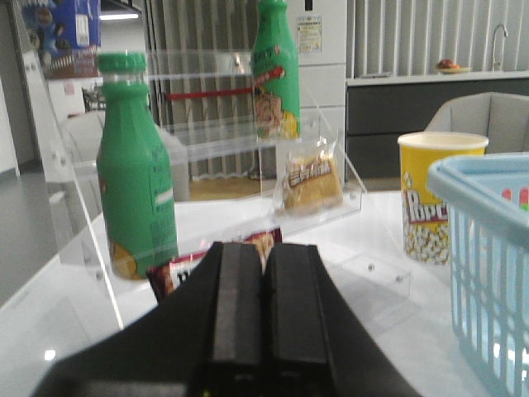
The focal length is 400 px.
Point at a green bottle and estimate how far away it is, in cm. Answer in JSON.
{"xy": [133, 157], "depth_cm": 36.0}
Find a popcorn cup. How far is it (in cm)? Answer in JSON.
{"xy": [425, 218], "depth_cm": 58.5}
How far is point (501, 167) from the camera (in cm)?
42.5
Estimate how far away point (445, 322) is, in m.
0.467
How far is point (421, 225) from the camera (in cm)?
59.1
